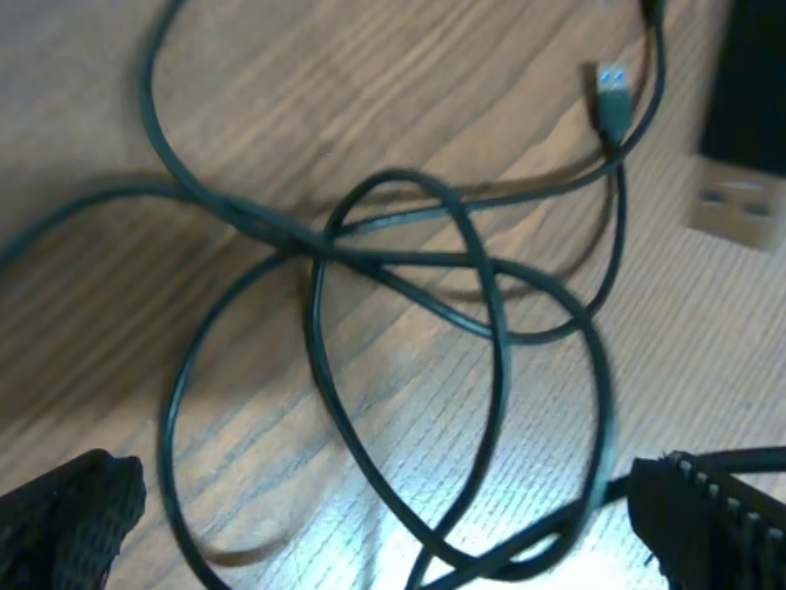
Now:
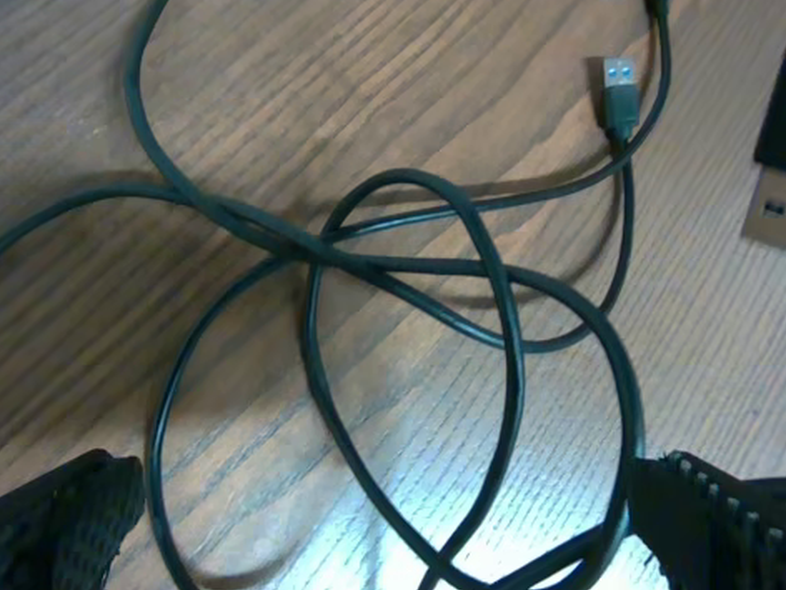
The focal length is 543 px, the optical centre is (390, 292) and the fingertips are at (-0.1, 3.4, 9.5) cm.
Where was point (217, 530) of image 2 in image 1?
[226, 510]
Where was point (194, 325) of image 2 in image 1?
[203, 318]
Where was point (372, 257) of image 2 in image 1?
[373, 254]
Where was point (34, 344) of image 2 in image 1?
[56, 333]
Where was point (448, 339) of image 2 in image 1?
[446, 332]
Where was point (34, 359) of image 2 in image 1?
[56, 347]
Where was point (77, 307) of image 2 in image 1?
[95, 300]
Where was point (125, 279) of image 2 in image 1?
[140, 273]
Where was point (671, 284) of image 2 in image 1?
[665, 281]
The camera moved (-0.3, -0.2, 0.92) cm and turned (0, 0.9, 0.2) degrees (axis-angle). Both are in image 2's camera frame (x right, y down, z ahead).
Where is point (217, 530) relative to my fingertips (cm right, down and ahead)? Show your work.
Match in image 1: (226, 510)
Lens distortion: small
Corrected for the turn = (226, 510) rotated by (0, -0.9, -0.2) degrees = (217, 512)
Parallax in y = 512 - 530 = -18 px
Pixels from centre = 512 - 292 = 220 px
Depth = (focal length × move down - pixels from centre × move ahead) / parallax = (543 × (-0.2) - 220 × 0.92) / (-18) = (-108.6 - 202.4) / (-18) = -311 / (-18) = 17.3 cm
Right of the camera = (x - centre x) × depth / focal length = (217 - 390) × 17.3 / 543 = -5.5 cm
Down from the camera = (y - centre y) × depth / focal length = (530 - 292) × 17.3 / 543 = 7.6 cm
From the fingertips = (right, down, depth) - fingertips = (-5.5, 7.6, 17.3) - (-0.1, 3.4, 9.5) = (-5.4, 4.2, 7.8) cm
If I closed now, would that point be between the fingertips? no
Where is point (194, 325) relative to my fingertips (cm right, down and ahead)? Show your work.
Match in image 1: (203, 318)
Lens distortion: small
Corrected for the turn = (203, 318) rotated by (0, -0.9, -0.2) degrees = (193, 319)
Parallax in y = 319 - 325 = -6 px, too small to triangulate
Estimated depth ≈ 17.7 cm
Right of the camera = (x - centre x) × depth / focal length = (194 - 390) × 17.7 / 543 = -6.4 cm
Down from the camera = (y - centre y) × depth / focal length = (325 - 292) × 17.7 / 543 = 1.1 cm
From the fingertips = (right, down, depth) - fingertips = (-6.4, 1.1, 17.7) - (-0.1, 3.4, 9.5) = (-6.3, -2.3, 8.2) cm
If I closed now, would that point be between the fingertips? no
